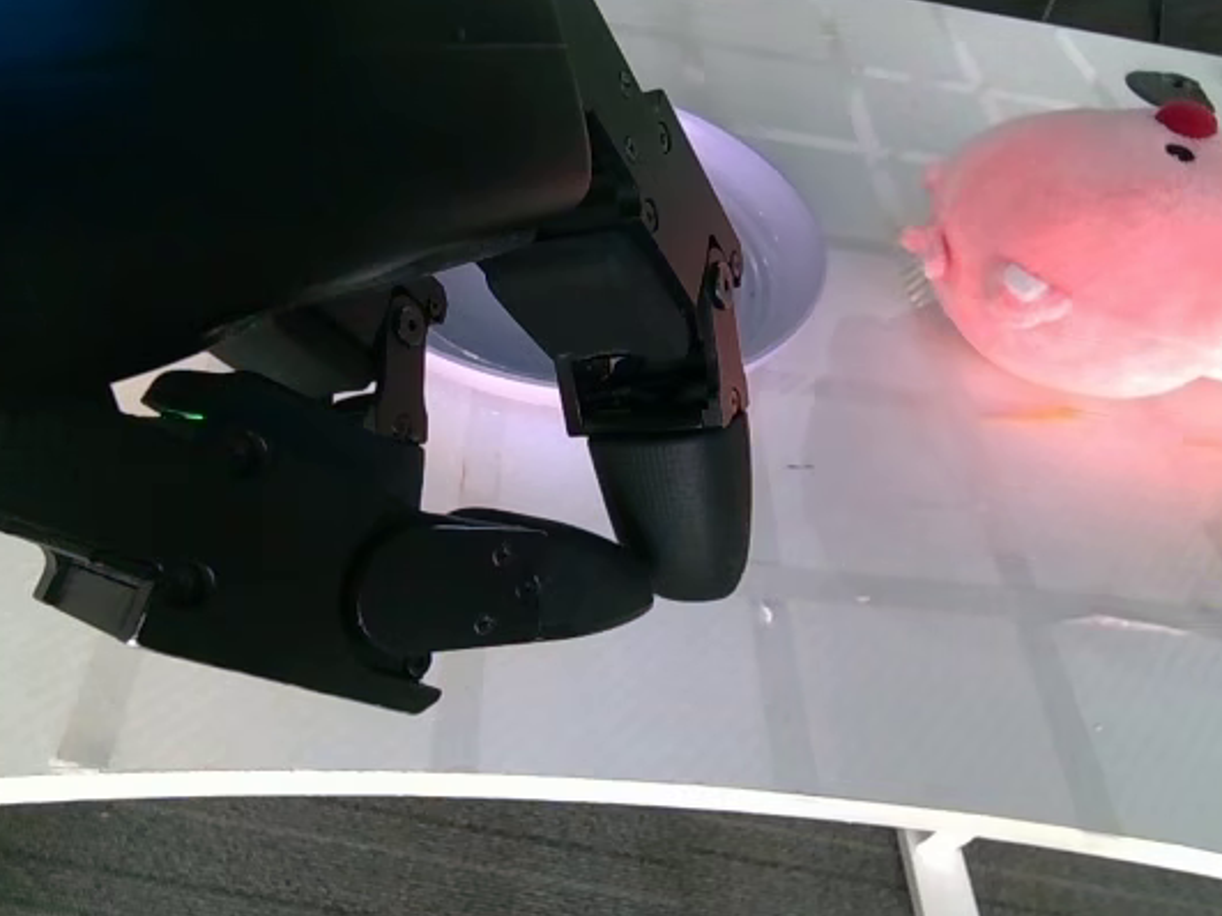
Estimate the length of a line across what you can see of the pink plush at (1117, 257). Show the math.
Actual span ≈ 10.1 cm
Edge pixels: (1114, 397), (1121, 111)
Apparent span = sqrt((1121 - 1114)^2 + (397 - 111)^2) = 286 px
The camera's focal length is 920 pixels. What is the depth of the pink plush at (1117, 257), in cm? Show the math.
Distance = focal length * actual span / apparent span = 920 * 10.1 / 286 = 32.5 cm
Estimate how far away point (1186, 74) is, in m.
0.624
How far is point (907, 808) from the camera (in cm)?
24.2
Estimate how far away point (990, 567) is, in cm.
30.2
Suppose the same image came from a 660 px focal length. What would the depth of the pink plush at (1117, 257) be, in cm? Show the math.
Distance = focal length * actual span / apparent span = 660 * 10.1 / 286 = 23.3 cm
